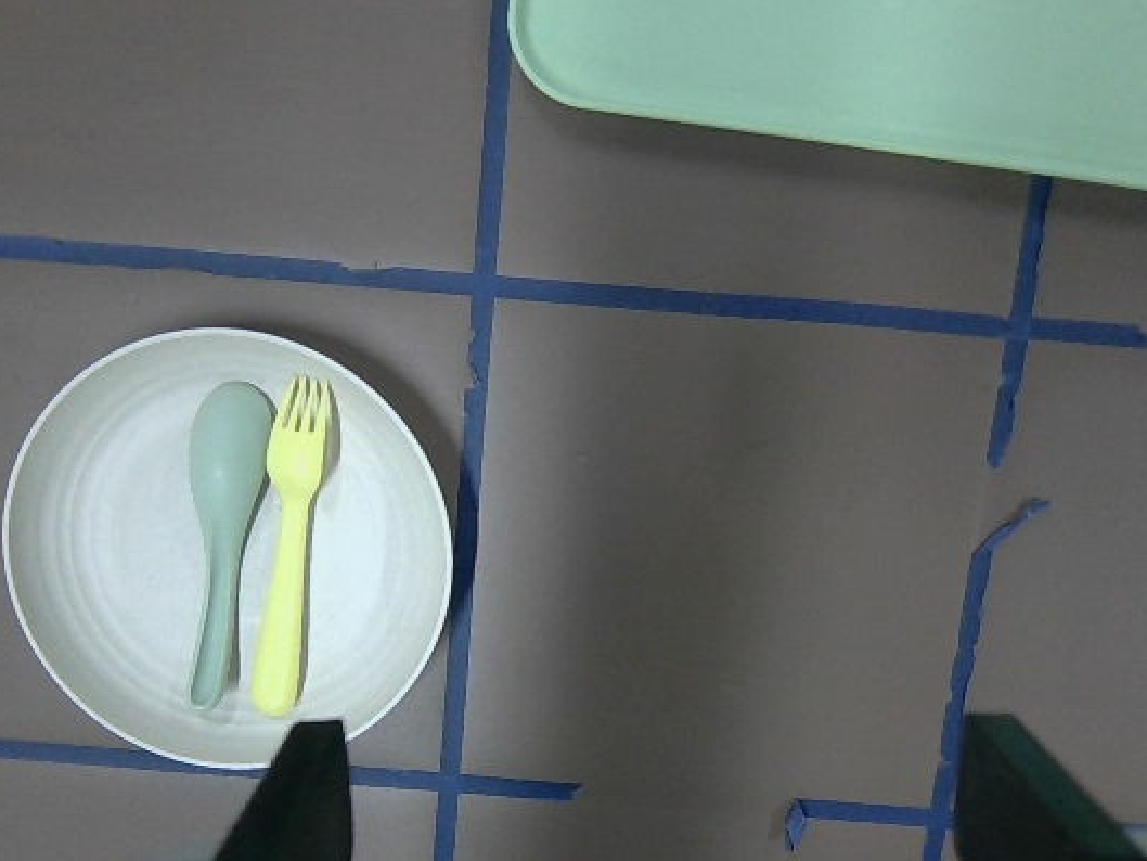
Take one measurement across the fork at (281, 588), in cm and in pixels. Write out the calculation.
Physical size ≈ 15.6 cm
Endpoints: (267, 714), (306, 378)
Apparent size = sqrt((306 - 267)^2 + (714 - 378)^2) = 338 px
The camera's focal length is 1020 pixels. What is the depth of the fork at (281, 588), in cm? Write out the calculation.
Depth = focal length * physical size / apparent size = 1020 * 15.6 / 338 = 47.1 cm
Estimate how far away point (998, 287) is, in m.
0.449
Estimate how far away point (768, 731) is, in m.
0.489
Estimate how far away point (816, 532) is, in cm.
47.0
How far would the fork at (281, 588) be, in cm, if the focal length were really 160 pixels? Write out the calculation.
Depth = focal length * physical size / apparent size = 160 * 15.6 / 338 = 7.4 cm
